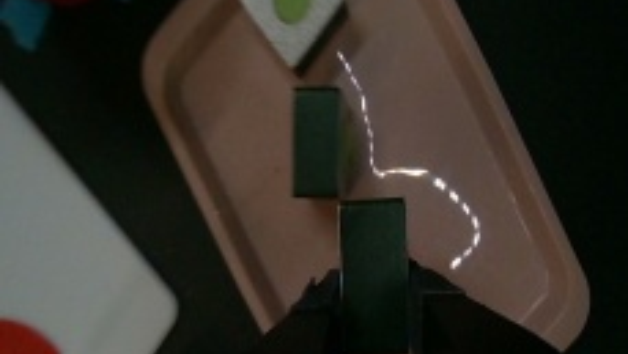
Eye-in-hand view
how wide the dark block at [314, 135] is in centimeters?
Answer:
Best guess: 2.0 cm.
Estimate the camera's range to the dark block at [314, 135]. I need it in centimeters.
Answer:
Maybe 18.4 cm.
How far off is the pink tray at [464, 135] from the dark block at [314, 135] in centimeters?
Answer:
About 8.3 cm, straight-line.
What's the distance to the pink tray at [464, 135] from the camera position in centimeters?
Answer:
Maybe 22.0 cm.
